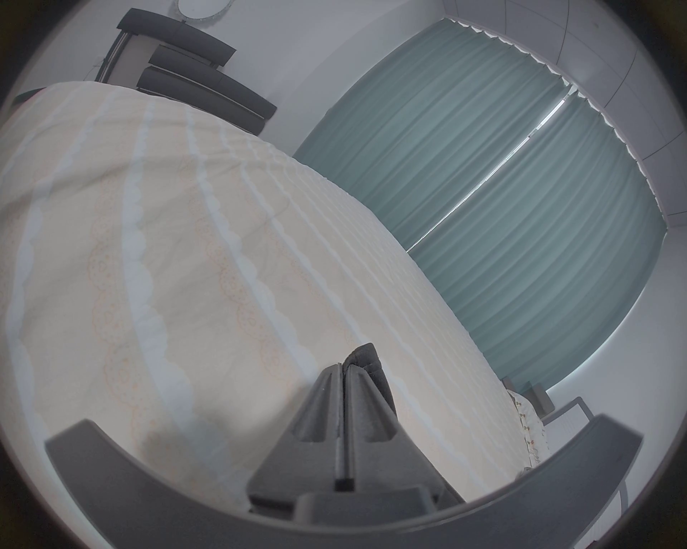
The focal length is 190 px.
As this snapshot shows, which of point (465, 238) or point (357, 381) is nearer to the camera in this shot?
point (357, 381)

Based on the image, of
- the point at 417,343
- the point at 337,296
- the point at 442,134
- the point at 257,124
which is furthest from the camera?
the point at 257,124

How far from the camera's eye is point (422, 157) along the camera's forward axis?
1.247 meters

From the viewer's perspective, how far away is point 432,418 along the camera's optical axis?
17.1cm

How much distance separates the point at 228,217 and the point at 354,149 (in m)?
1.761

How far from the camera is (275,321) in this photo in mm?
126

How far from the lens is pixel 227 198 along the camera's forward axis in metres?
0.172

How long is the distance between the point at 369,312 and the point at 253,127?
194.0cm

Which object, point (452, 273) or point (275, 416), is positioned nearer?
point (275, 416)

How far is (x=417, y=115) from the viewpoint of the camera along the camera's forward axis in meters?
1.192

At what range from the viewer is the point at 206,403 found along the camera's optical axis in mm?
63

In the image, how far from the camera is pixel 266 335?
0.371 ft

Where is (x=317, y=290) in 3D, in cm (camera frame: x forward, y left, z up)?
(18.8, 2.5, -1.6)

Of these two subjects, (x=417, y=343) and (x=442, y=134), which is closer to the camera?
(x=417, y=343)

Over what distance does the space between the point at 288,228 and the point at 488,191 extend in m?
1.475

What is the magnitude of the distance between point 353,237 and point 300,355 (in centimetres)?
32.9

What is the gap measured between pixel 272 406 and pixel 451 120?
6.100 feet

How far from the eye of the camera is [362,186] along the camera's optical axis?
60.16 inches

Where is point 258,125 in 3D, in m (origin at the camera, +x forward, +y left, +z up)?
(1.317, 0.770, 1.358)

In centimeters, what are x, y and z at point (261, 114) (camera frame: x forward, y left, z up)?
(125.0, 72.4, 142.3)

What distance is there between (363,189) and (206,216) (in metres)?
1.581

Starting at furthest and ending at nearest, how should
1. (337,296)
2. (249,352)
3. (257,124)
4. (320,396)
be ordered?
(257,124) > (337,296) > (249,352) > (320,396)

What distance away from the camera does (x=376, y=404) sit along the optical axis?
0.202 ft
